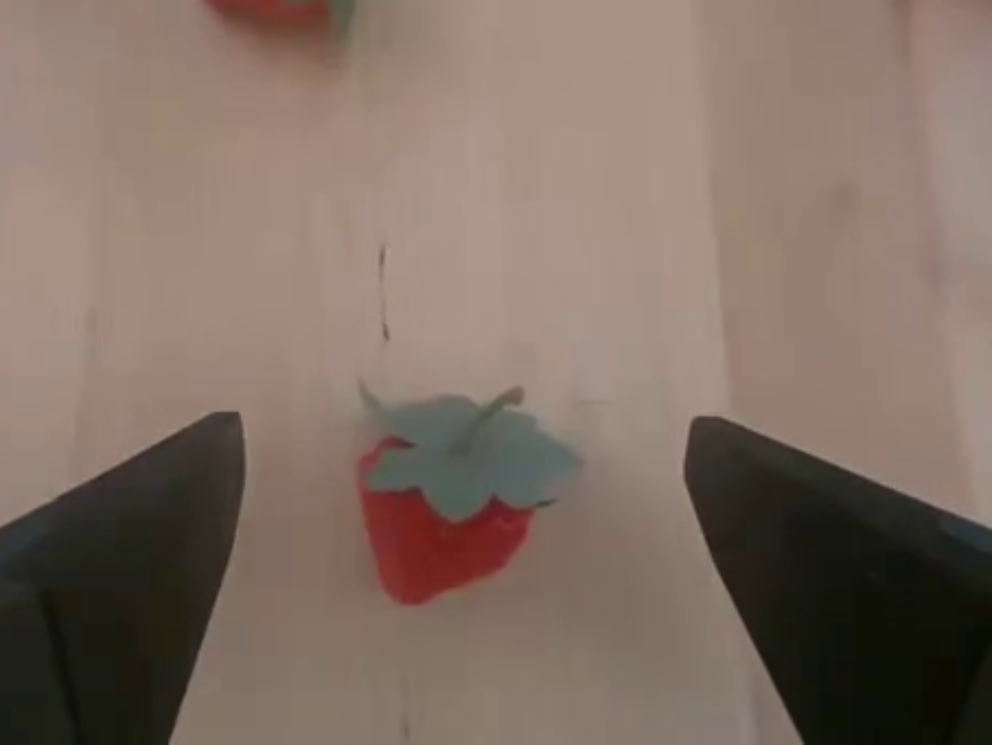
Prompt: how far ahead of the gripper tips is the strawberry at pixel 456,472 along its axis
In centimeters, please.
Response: 2.9 cm in the pointing direction.

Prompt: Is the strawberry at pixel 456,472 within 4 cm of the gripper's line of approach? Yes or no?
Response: Yes

